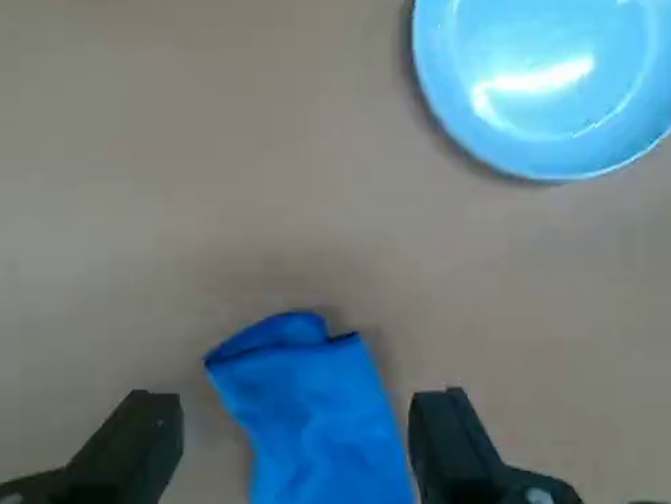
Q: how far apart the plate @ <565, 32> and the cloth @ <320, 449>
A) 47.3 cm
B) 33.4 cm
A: B) 33.4 cm
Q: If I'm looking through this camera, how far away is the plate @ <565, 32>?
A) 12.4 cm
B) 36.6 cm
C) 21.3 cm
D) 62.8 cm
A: B) 36.6 cm
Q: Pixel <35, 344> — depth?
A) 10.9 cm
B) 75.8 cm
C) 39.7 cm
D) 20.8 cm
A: C) 39.7 cm
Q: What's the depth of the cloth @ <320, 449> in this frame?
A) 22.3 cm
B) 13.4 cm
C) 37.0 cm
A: C) 37.0 cm
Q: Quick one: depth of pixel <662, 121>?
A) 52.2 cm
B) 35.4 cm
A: B) 35.4 cm
